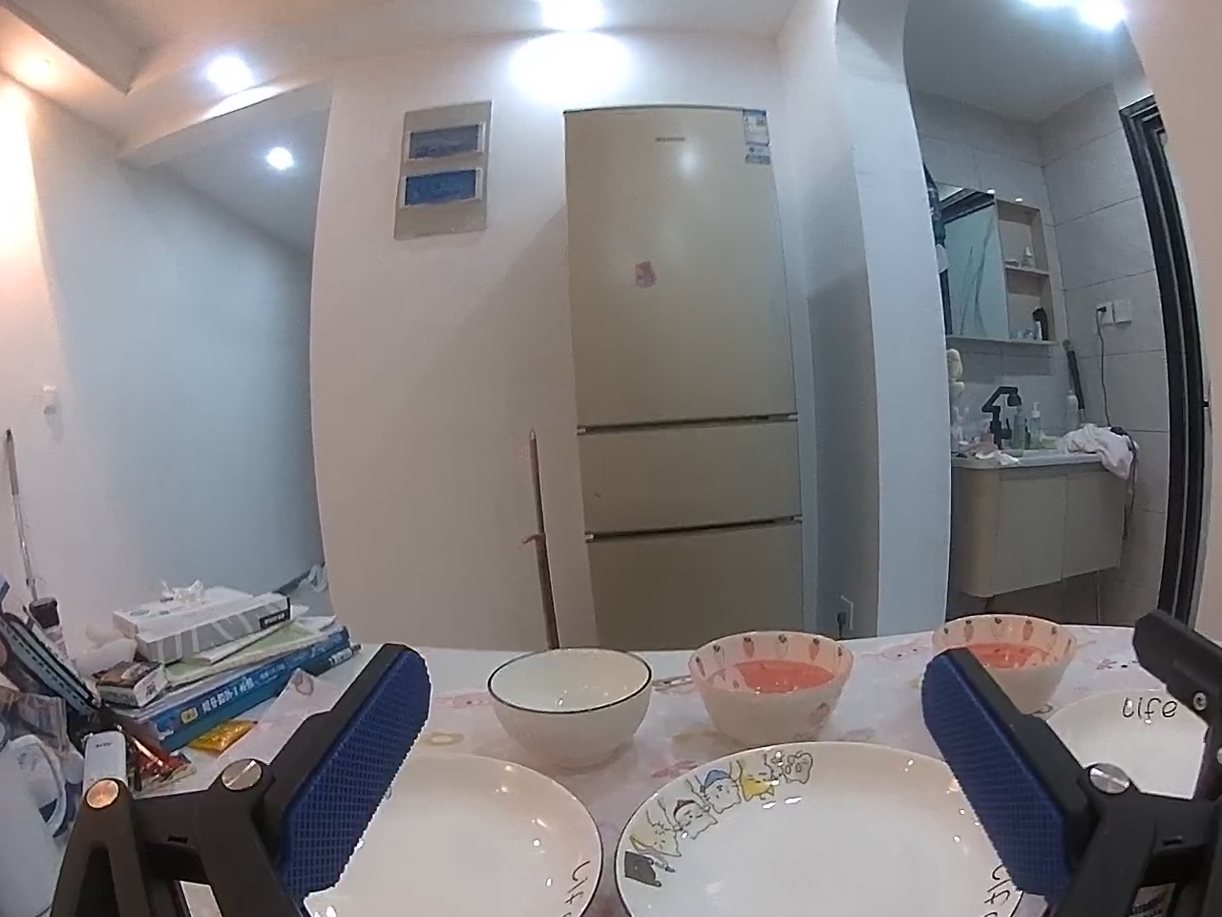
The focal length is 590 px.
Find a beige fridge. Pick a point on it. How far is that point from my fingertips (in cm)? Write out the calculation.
Where the fingertips would meet: at (669, 632), depth: about 13.1 cm
Beige fridge: at (676, 270), depth: about 130.2 cm
Forward = object depth - fingertip depth = 130.2 - 13.1 = 117.1 cm
Right of the fingertips: about 1.4 cm
Down from the fingertips: about -51.8 cm
Total distance = sqrt(forward^2 + right^2 + down^2) = sqrt(117.1^2 + 1.4^2 + (-51.8)^2) = 128.1 cm
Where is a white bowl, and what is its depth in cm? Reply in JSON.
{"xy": [559, 718], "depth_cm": 33.8}
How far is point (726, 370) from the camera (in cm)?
133.3
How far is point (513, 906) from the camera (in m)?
0.23
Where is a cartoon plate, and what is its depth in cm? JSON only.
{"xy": [804, 874], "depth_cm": 24.6}
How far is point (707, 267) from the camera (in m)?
1.31
